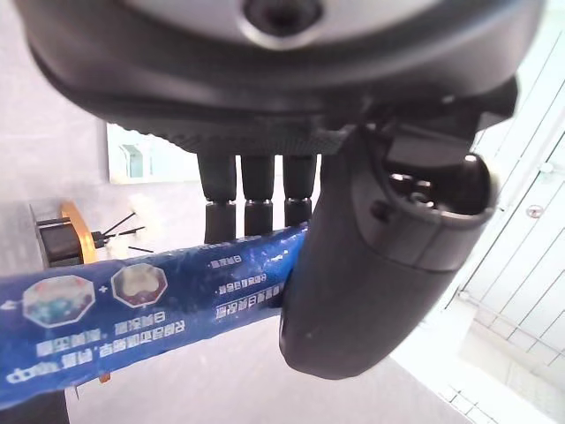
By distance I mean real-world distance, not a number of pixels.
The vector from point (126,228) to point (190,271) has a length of 46 cm.
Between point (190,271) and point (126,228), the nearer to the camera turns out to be point (190,271).
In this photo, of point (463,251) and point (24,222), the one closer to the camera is point (463,251).
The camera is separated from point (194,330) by 9 cm.
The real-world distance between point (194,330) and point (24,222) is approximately 44 cm.
